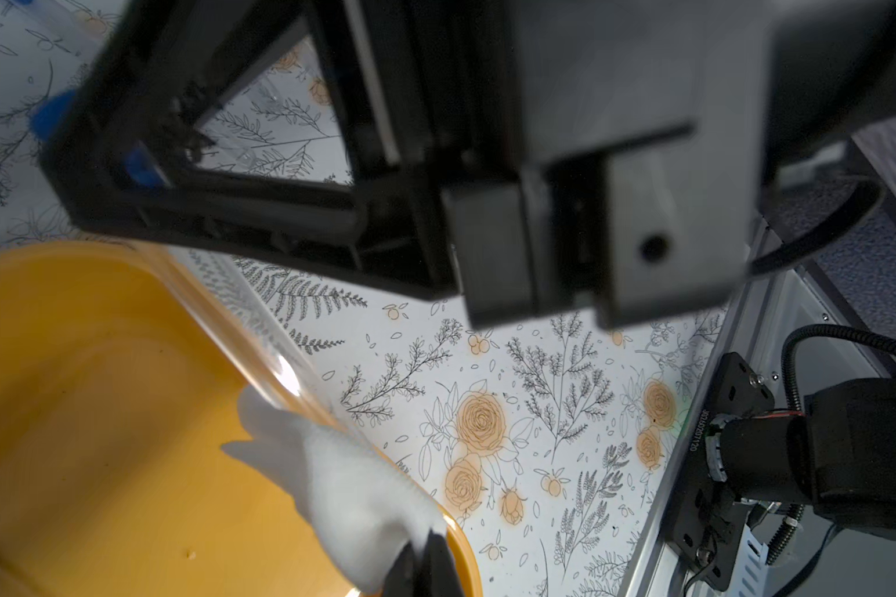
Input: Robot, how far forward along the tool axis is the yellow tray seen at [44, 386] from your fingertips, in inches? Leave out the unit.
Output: 3.5
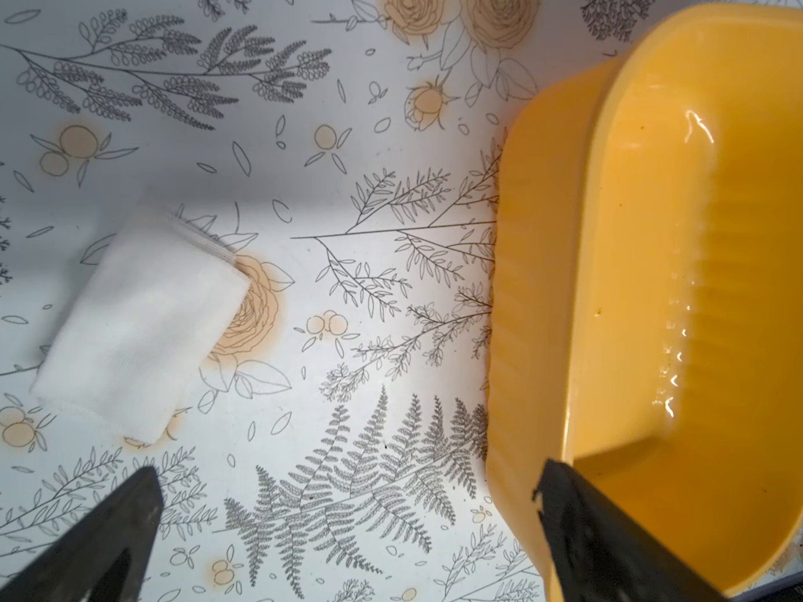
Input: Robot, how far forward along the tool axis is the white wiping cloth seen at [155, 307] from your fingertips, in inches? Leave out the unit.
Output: 2.5
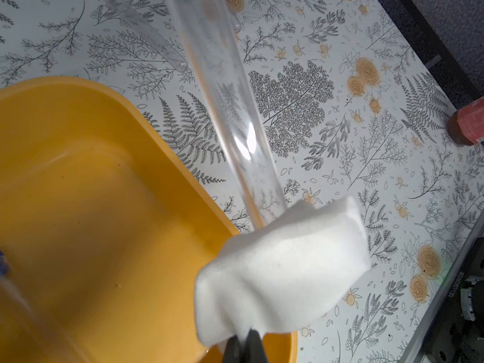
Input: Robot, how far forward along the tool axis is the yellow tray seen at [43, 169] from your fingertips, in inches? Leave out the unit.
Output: 4.7
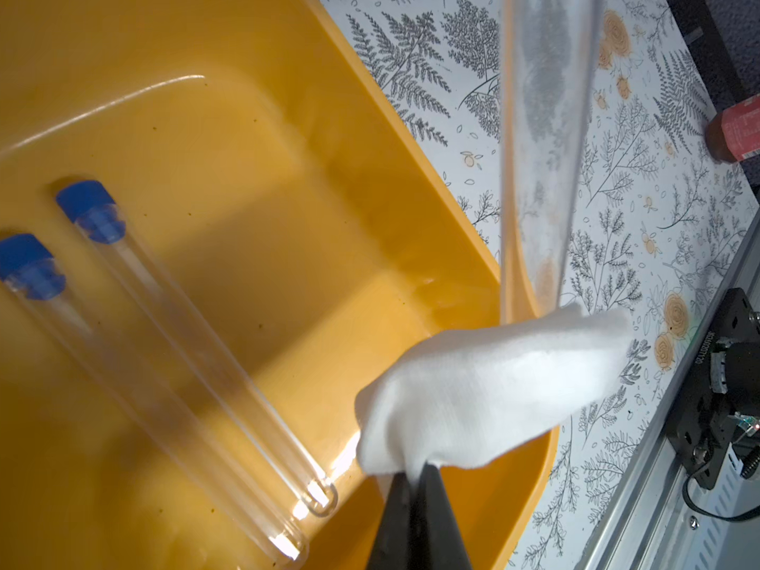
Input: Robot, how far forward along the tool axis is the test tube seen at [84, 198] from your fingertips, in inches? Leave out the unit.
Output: 2.6
